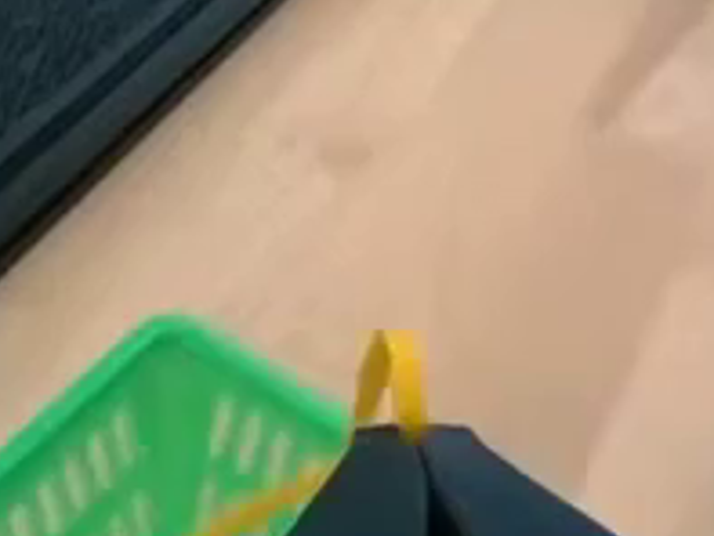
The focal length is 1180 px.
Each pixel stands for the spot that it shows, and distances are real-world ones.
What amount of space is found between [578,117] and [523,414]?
130 mm

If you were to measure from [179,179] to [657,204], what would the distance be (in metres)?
0.15

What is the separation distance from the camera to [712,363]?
322 millimetres

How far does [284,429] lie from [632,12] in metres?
0.28

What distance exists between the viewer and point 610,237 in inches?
13.93

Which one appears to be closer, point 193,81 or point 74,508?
point 74,508

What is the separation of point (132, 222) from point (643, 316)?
0.15m

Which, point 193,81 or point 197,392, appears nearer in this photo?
point 197,392

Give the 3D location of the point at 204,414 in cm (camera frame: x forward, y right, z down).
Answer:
(23.7, -3.1, 3.0)

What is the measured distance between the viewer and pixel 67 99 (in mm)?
340

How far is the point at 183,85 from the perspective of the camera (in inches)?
14.66

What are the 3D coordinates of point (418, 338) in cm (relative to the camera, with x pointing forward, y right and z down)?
(31.5, 1.6, 1.9)

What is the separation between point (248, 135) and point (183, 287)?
0.226 feet

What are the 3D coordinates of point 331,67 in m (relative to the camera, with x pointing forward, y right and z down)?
(0.396, -0.009, -0.067)

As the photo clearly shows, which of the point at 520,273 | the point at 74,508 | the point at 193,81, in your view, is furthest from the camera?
the point at 193,81

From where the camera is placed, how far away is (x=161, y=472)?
0.24m

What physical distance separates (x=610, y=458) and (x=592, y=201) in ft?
0.32

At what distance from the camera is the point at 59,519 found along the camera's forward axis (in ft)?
0.73

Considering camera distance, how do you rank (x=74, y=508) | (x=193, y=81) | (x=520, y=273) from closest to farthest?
1. (x=74, y=508)
2. (x=520, y=273)
3. (x=193, y=81)

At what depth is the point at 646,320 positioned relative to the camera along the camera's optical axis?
0.33 metres

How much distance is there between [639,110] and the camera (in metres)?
0.40

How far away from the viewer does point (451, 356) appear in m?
0.31
